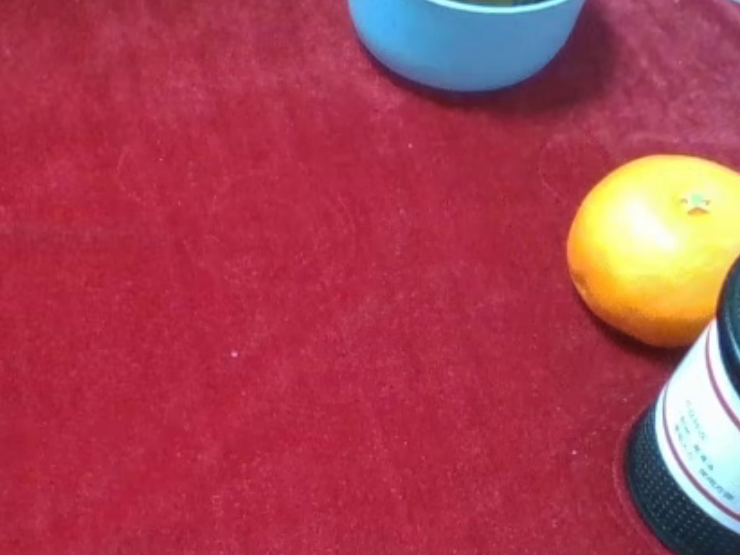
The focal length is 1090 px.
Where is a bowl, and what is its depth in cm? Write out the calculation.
Location: (445, 44)
Edge pixels: (351, 18), (577, 18)
Size in pixels = 577 - 351 = 226 px
Physical size ≈ 9.9 cm
Distance from the camera = focal length · physical size / size in pixels = 1090 · 9.9 / 226 = 47.7 cm
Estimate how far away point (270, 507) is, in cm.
39.5
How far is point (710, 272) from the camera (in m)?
0.402
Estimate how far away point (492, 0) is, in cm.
50.3
